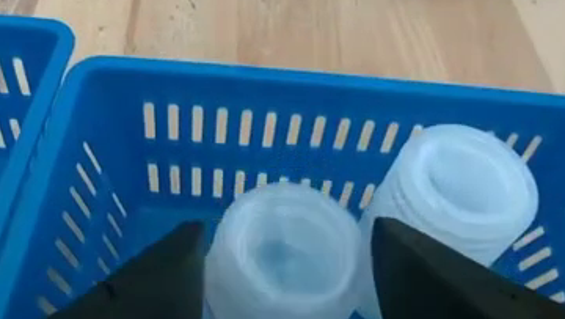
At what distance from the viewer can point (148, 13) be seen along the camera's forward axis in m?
0.230

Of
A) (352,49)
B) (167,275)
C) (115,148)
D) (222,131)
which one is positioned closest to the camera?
(167,275)

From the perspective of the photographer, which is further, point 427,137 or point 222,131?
point 222,131

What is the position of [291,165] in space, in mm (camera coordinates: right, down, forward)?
(2, 2, 159)

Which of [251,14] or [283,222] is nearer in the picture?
[283,222]

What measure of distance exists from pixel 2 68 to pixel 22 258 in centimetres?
7.3

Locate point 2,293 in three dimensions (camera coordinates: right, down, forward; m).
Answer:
(-0.053, 0.026, 0.092)

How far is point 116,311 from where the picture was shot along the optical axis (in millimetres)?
64

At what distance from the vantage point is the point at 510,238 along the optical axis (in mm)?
112

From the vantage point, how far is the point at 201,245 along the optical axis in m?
0.095

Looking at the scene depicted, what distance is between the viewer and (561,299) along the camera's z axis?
0.495 feet

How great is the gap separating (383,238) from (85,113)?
0.264 ft

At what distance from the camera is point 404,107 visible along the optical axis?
14.4cm

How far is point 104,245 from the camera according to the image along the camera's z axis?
14.6cm

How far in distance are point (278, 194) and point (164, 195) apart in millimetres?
64

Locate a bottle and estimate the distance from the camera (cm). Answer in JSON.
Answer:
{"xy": [280, 258], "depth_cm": 11.1}

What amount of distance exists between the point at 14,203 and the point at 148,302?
0.053 metres

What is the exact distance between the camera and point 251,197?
0.115m

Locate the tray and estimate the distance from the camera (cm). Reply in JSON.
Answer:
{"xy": [110, 102], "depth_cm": 13.6}
